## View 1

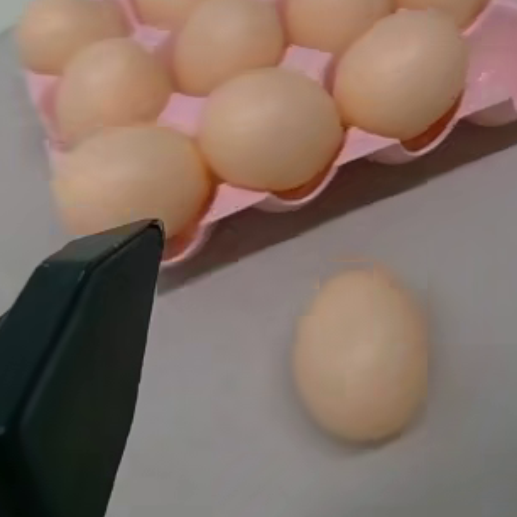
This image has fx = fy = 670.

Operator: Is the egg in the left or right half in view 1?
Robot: Right
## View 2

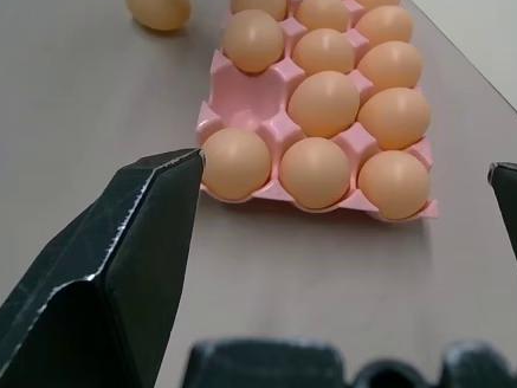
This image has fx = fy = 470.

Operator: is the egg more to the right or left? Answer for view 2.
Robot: Right
